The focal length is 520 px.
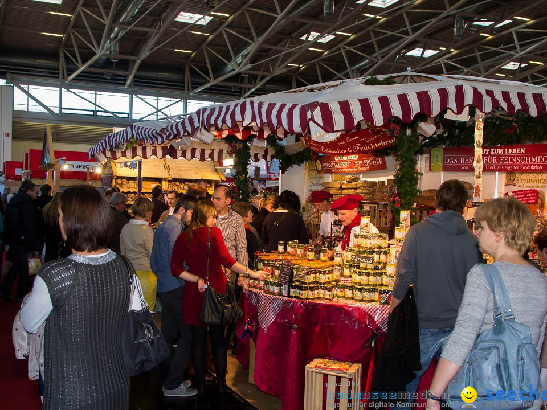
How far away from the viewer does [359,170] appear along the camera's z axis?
786 cm

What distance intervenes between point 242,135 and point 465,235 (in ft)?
15.9

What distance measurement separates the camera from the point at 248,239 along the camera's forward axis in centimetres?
619

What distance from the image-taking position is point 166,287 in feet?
14.5

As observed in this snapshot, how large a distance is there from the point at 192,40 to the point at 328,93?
13266 mm

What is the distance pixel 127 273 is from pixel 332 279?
2286mm

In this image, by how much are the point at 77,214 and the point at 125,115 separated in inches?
816

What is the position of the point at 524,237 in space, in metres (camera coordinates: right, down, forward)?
(1.03, 0.13, 2.12)

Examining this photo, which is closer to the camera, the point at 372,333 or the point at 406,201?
the point at 372,333

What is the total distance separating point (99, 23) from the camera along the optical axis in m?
15.9

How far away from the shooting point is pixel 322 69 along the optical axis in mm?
20009

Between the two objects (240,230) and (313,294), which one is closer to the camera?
(313,294)

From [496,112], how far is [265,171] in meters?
11.9

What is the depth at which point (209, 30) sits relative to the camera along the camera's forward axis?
640 inches

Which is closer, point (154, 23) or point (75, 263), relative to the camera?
point (75, 263)

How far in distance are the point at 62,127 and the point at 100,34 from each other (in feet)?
18.8

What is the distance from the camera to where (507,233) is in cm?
212

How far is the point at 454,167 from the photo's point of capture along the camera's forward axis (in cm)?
716

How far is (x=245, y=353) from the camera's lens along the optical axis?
16.3 ft

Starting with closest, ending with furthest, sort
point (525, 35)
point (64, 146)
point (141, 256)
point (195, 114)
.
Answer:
point (141, 256), point (195, 114), point (525, 35), point (64, 146)

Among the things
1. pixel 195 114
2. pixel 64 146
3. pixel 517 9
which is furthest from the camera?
pixel 64 146

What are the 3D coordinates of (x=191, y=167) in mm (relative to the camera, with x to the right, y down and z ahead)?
(-2227, -1034, 14305)

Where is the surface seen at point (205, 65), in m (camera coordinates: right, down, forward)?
(-2.64, -5.42, 20.38)
